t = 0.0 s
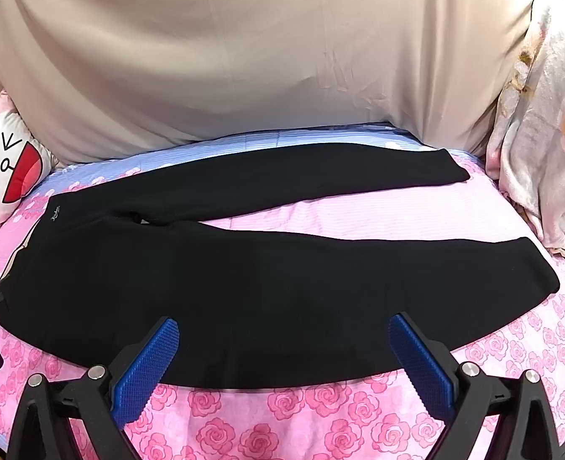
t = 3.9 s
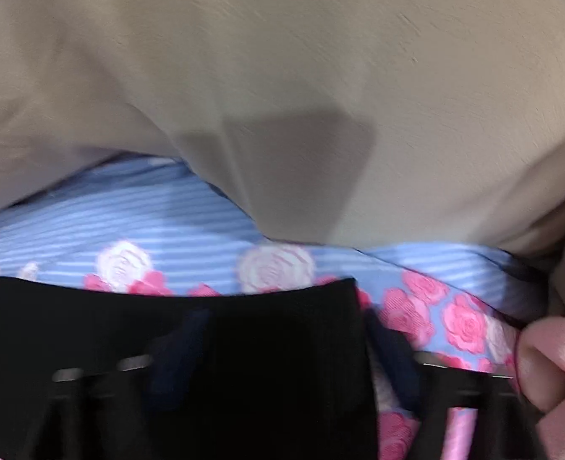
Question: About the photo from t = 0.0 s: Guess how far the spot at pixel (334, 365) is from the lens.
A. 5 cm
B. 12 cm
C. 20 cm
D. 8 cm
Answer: C

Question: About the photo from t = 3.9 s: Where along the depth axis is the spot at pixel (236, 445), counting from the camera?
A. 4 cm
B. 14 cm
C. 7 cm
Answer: C

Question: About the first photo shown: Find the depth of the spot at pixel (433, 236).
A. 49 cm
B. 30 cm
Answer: B

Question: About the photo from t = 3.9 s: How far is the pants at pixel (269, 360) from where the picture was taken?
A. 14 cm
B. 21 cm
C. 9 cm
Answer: C

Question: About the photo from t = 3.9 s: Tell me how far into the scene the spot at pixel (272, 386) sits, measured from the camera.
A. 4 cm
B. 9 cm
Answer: B

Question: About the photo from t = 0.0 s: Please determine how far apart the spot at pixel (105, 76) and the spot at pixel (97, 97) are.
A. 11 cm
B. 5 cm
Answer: B

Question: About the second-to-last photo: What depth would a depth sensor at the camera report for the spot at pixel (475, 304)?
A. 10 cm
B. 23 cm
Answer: B

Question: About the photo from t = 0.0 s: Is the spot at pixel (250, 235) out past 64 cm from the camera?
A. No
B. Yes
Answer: A

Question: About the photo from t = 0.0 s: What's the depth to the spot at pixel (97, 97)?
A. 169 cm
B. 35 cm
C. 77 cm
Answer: B

